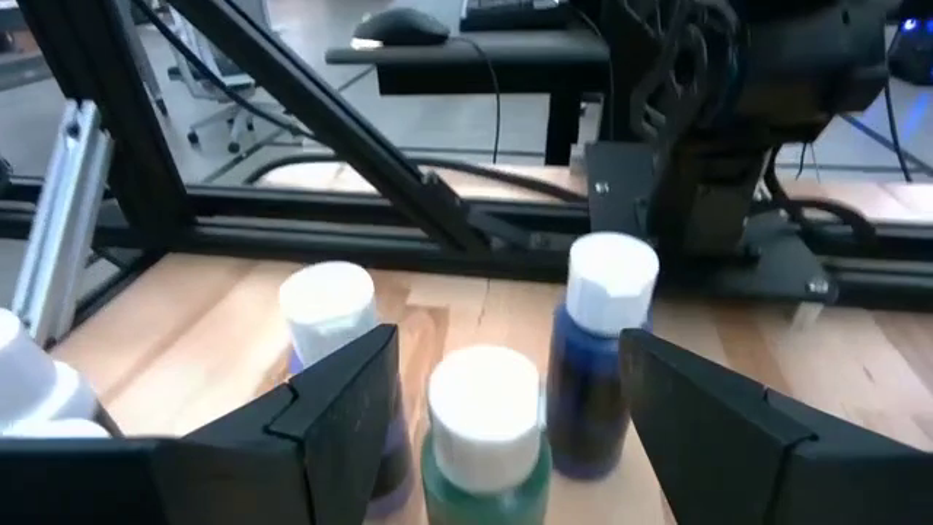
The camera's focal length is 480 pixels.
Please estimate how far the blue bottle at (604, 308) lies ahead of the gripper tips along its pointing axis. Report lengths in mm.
35 millimeters

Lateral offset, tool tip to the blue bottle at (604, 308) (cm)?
3.1 centimeters to the right

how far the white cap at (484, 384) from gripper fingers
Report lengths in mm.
11 millimeters

